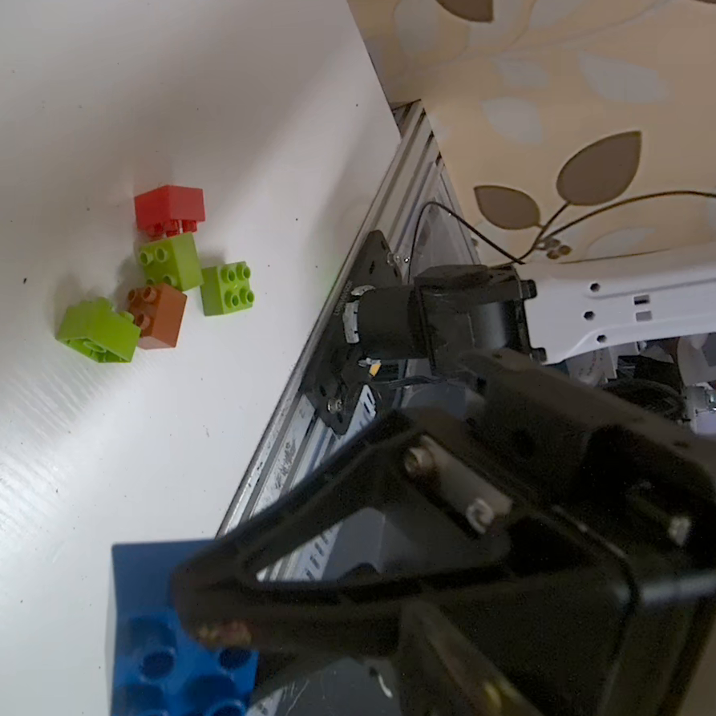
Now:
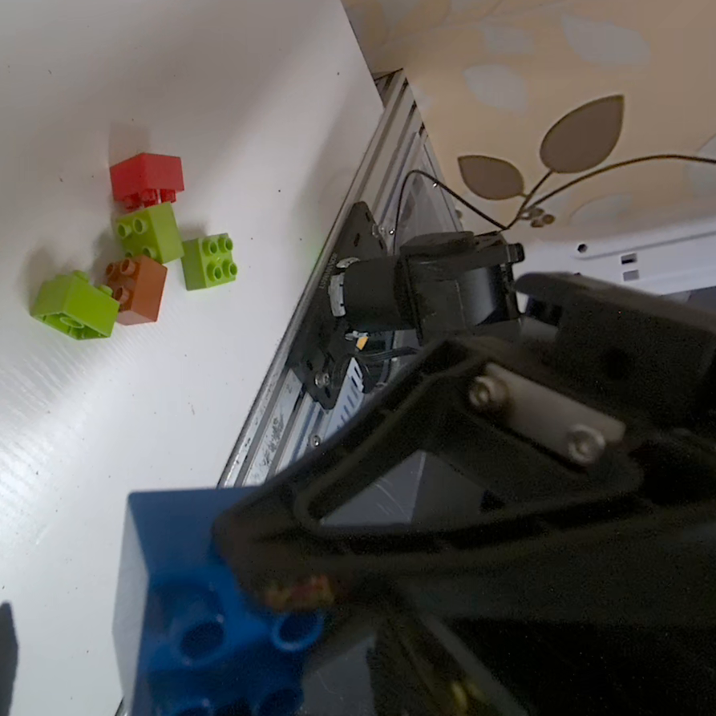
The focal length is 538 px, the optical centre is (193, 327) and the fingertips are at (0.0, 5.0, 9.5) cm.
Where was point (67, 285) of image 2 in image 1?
[91, 310]
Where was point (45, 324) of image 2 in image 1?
[69, 347]
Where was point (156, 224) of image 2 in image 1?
[177, 253]
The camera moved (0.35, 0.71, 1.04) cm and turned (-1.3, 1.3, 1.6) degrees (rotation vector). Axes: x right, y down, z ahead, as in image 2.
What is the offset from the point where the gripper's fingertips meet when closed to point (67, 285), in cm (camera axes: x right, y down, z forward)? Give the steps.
Match in image 1: (91, 310)
Lens distortion: small, but non-square pixels can throw off triangulation
Depth by eye: about 26.9 cm
Right of the camera = (x - centre x) * depth / focal length = (67 - 193) * 26.9 / 538 = -6.3 cm
Down from the camera = (y - centre y) * depth / focal length = (285 - 327) * 26.9 / 538 = -2.1 cm
Offset = (right, down, depth) - fingertips = (-6.3, -2.1, 26.9) - (0.0, 5.0, 9.5) = (-6.3, -7.1, 17.4) cm
Between the fingers? no
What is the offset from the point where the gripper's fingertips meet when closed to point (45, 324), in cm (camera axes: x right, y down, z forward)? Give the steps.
Match in image 1: (69, 347)
Lens distortion: small, but non-square pixels can throw off triangulation
Depth by eye: about 28.8 cm
Right of the camera = (x - centre x) * depth / focal length = (45 - 193) * 28.8 / 538 = -7.9 cm
Down from the camera = (y - centre y) * depth / focal length = (324 - 327) * 28.8 / 538 = -0.2 cm
Offset = (right, down, depth) - fingertips = (-7.9, -0.2, 28.8) - (0.0, 5.0, 9.5) = (-7.9, -5.2, 19.3) cm
Between the fingers? no
